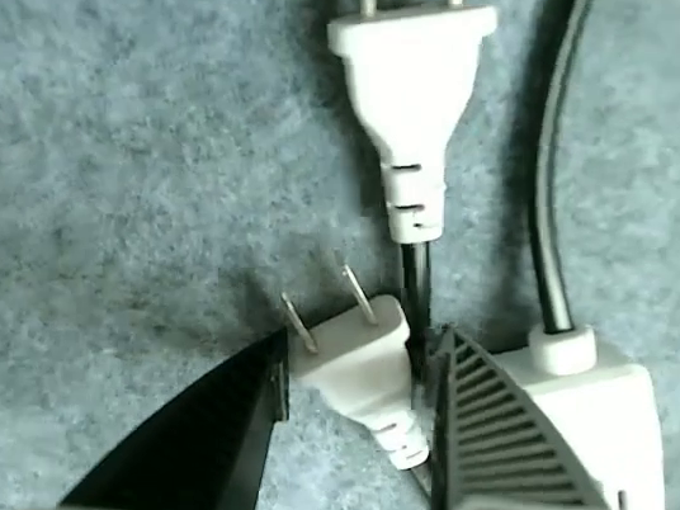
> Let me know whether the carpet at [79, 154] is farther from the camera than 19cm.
No
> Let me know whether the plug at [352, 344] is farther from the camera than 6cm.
Yes
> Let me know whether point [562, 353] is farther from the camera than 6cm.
Yes
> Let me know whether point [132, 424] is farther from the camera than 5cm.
Yes
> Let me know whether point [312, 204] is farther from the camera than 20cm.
No
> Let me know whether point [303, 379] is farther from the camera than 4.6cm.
Yes
